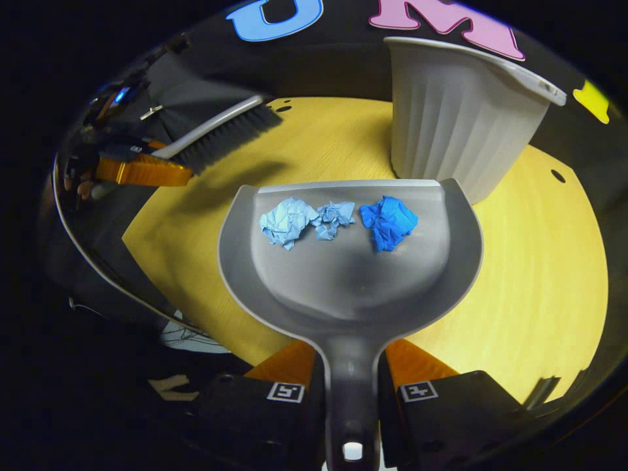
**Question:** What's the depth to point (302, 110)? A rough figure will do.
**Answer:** It's roughly 15 inches from the lens.

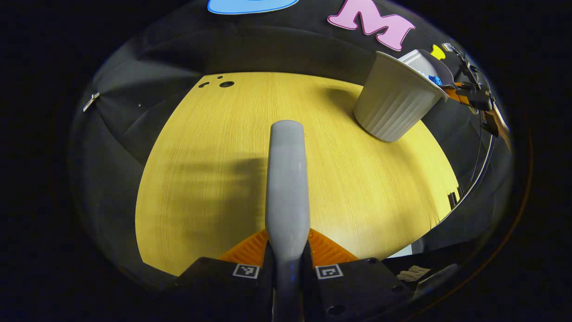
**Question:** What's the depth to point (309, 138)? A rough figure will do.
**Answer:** It's roughly 13 inches from the lens.

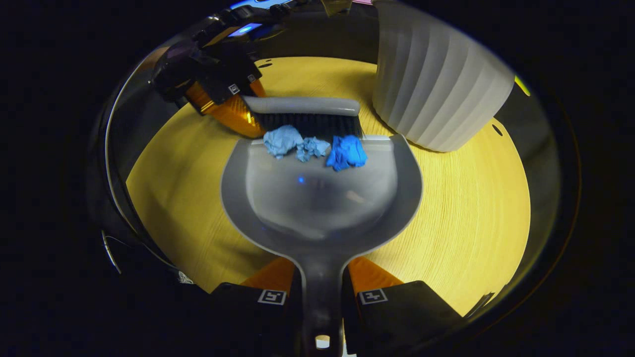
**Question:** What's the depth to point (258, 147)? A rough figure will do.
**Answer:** It's roughly 8 inches from the lens.

